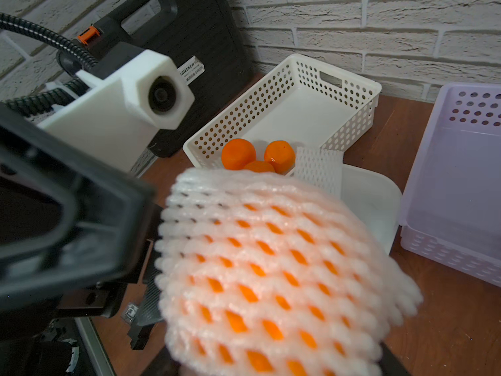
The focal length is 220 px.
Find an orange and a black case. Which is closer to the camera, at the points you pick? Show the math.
Orange: pixel (238, 151), depth ≈ 45.6 cm
Black case: pixel (191, 28), depth ≈ 51.0 cm
Depths: 45.6 < 51.0
Answer: orange
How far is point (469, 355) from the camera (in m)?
0.25
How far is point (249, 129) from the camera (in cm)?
55.7
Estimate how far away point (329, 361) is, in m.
0.06
